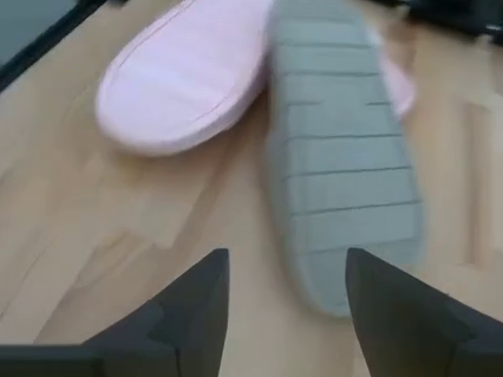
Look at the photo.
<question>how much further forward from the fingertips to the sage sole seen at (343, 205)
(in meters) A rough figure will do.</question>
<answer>0.14</answer>
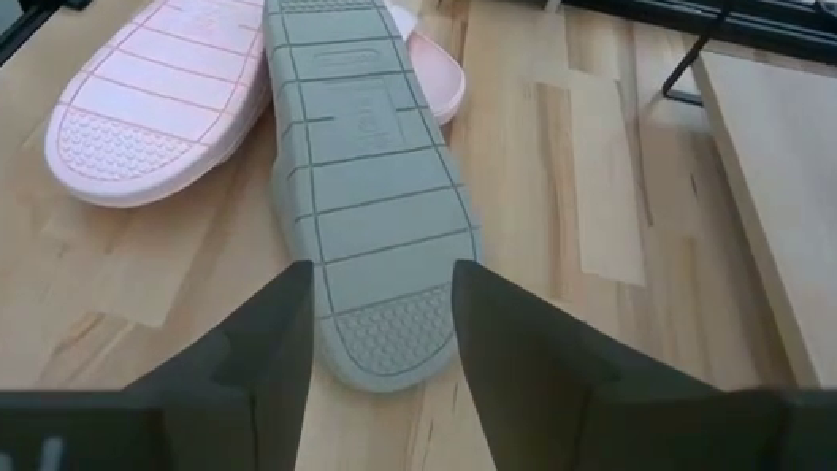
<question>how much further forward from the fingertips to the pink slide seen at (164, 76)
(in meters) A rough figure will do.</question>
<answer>0.22</answer>
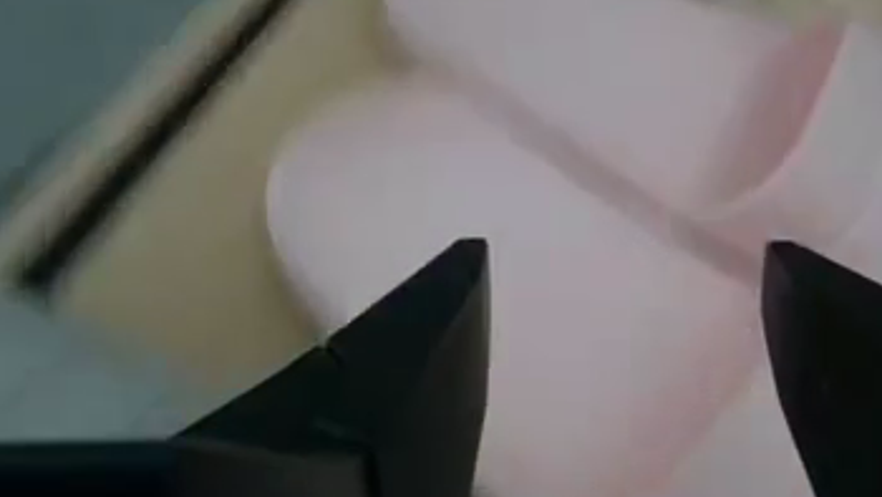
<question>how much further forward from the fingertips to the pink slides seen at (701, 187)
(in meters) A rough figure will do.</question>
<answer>0.11</answer>
